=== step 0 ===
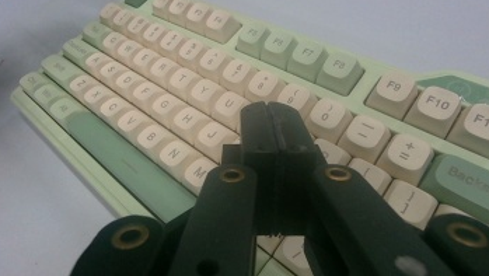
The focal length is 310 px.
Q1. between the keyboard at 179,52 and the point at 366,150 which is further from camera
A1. the keyboard at 179,52

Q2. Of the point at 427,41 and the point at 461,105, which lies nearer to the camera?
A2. the point at 461,105

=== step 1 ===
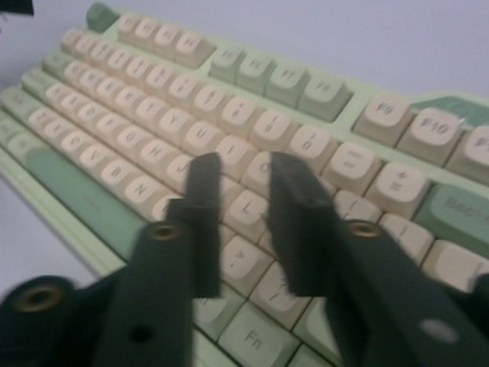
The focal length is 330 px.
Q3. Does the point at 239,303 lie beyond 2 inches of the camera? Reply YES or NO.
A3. YES

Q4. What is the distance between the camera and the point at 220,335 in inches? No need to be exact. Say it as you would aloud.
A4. four inches

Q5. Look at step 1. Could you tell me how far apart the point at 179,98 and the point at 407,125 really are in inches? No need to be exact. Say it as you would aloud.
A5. four inches

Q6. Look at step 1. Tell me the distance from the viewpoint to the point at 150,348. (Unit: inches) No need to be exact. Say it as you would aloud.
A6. two inches

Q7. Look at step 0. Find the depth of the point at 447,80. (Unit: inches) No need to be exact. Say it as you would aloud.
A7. six inches

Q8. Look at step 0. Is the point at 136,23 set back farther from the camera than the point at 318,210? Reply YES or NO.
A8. YES

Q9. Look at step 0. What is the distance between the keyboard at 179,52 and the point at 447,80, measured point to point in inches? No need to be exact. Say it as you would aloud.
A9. six inches

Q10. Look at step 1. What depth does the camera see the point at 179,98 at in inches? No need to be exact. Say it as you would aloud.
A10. seven inches

